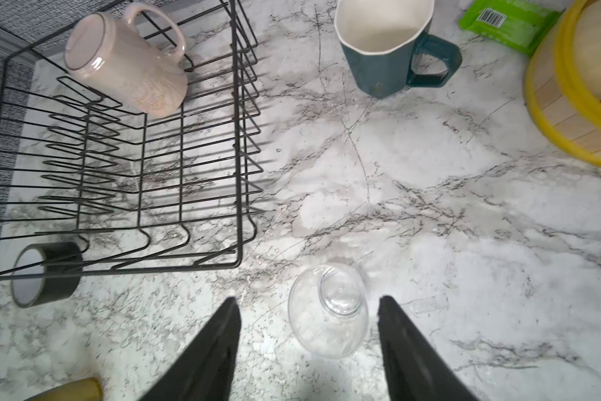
Is the green packet located at (x=507, y=20) right of the gripper or left of it? Reply in plain English. -> Pretty sure it's right.
How far must the jaws travel forward to reach the level of the green packet located at (x=507, y=20)? [cm] Reply in plain English. -> Approximately 25cm.
Looking at this wrist-camera photo, should the end effector go up or down to be pointed right at the green packet located at (x=507, y=20)? Reply in plain English. -> Shift up.
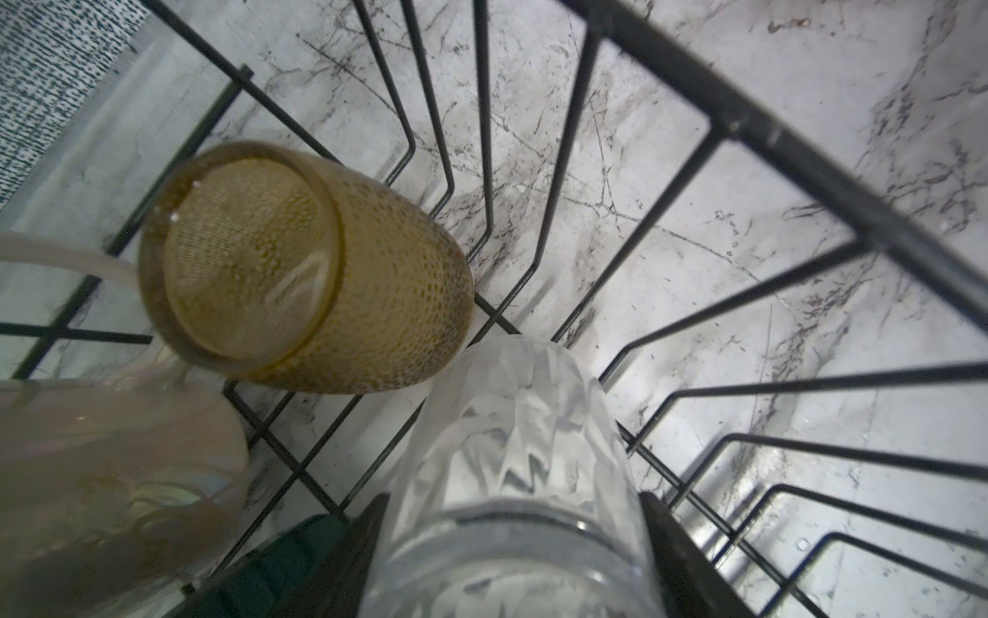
Is the dark teal mug located at (x=289, y=557) right of the gripper or left of it? Reply in plain English. -> Pretty sure it's left.
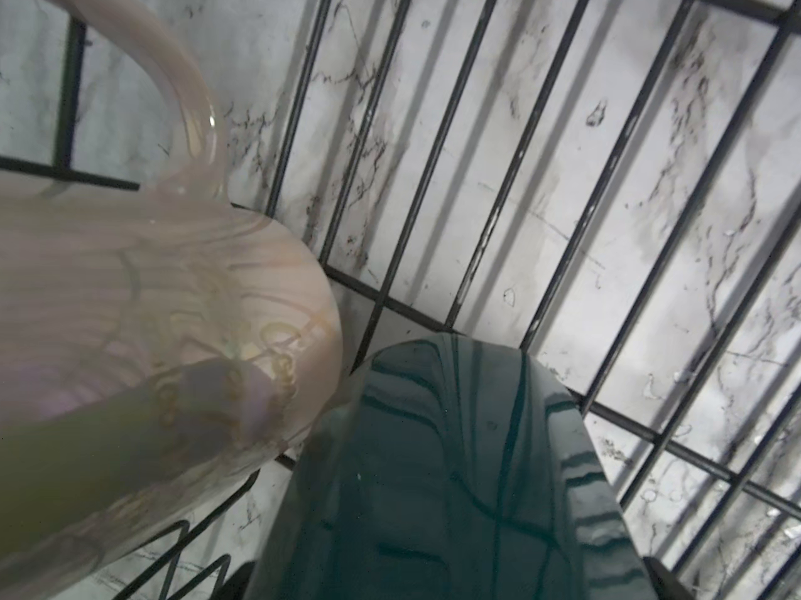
Is the pale pink mug located at (x=47, y=324) right of the gripper or left of it? Reply in plain English. -> Pretty sure it's left.
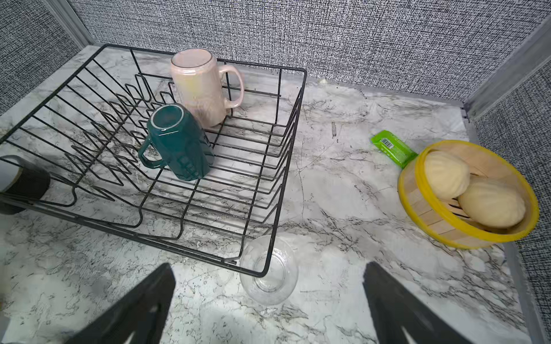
Is the dark teal mug located at (x=178, y=143) right of the gripper or left of it? Reply in plain English. -> Pretty sure it's left.
